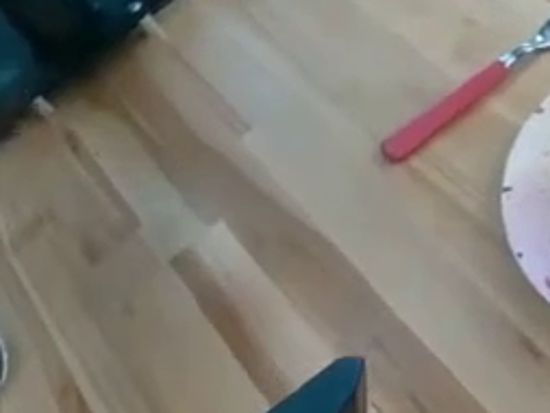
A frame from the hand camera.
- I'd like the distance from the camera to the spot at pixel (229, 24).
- The range from the camera to the spot at pixel (229, 24) is 629 mm.
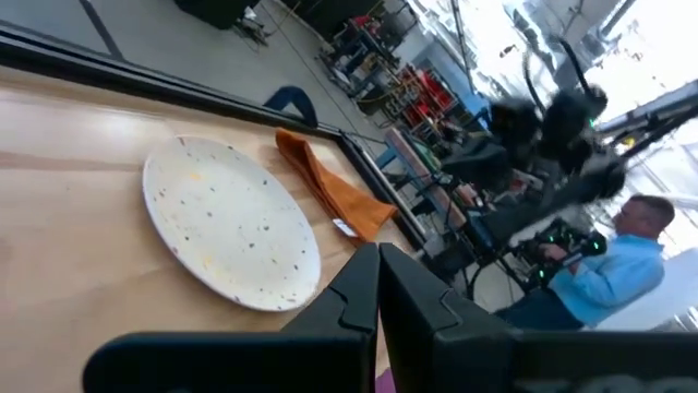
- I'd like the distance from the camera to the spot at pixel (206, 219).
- The range from the camera to the spot at pixel (206, 219) is 307 mm.
